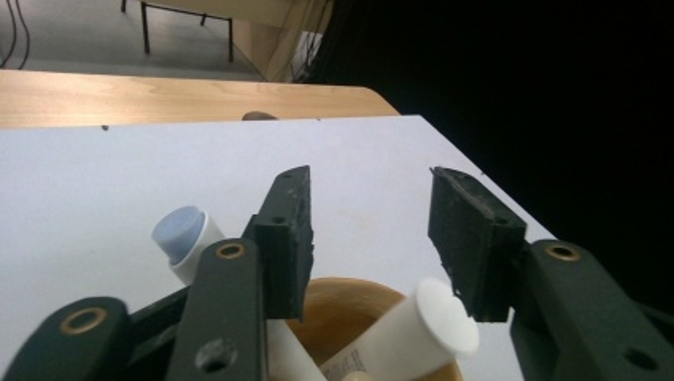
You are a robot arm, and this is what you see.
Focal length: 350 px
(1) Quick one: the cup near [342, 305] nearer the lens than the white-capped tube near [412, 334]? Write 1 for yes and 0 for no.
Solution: 0
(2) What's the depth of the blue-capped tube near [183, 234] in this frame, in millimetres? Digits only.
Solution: 65
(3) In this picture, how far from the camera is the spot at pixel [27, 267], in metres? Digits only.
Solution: 0.161
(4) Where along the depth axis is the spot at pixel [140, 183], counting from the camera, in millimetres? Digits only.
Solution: 222
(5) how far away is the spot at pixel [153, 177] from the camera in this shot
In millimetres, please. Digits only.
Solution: 229
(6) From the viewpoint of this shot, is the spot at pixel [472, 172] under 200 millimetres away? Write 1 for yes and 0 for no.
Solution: 0
